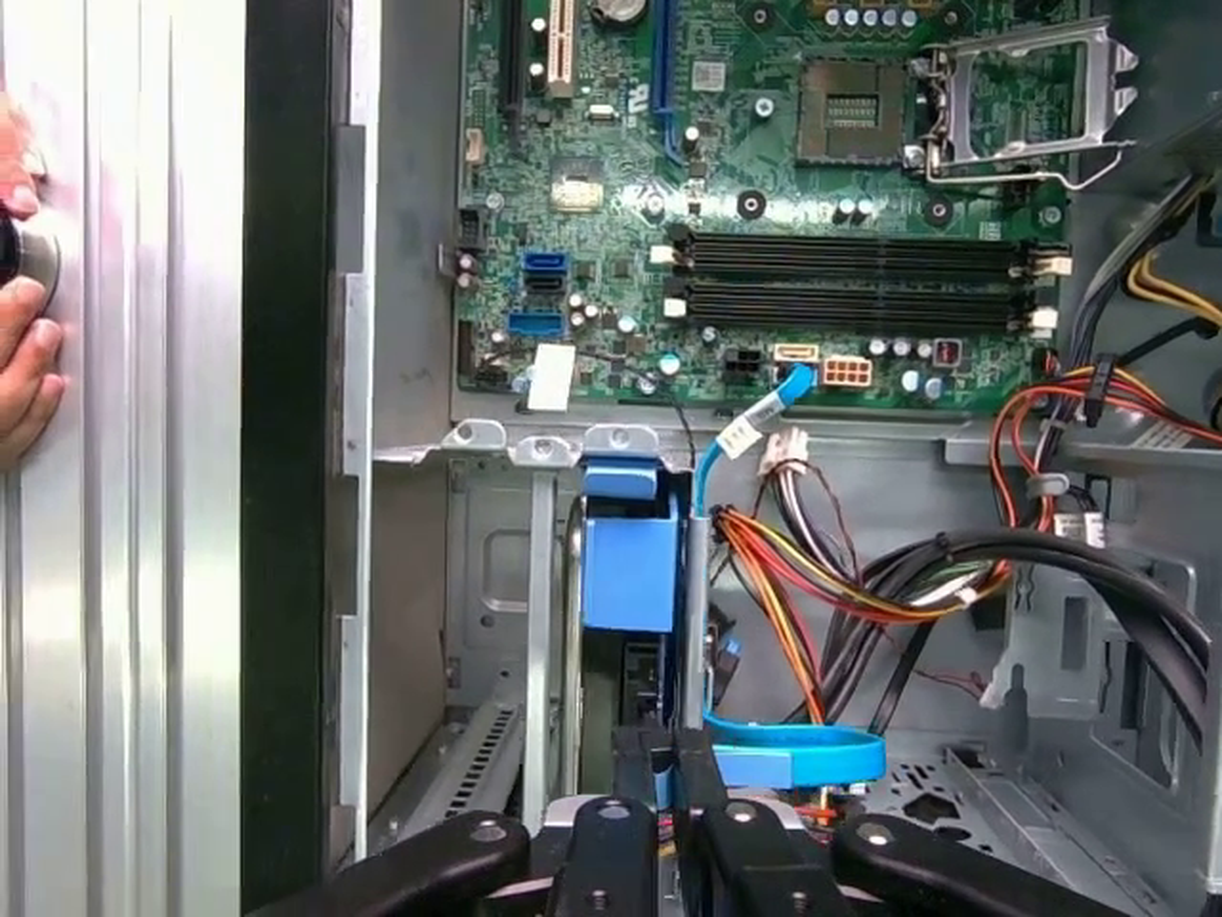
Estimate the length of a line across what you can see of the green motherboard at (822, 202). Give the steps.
True size ~ 24.7 cm
Endpoints: (460, 196), (1067, 207)
Size in the image = sqrt((1067 - 460)**2 + (207 - 196)**2) = 607 px
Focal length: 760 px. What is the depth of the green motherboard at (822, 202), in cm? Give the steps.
Depth = focal length * true size / size in the image = 760 * 24.7 / 607 = 30.9 cm
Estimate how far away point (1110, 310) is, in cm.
31.2
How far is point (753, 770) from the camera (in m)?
0.159
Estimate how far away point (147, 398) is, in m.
0.346
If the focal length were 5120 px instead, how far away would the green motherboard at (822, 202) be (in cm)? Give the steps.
Depth = focal length * true size / size in the image = 5120 * 24.7 / 607 = 208.3 cm
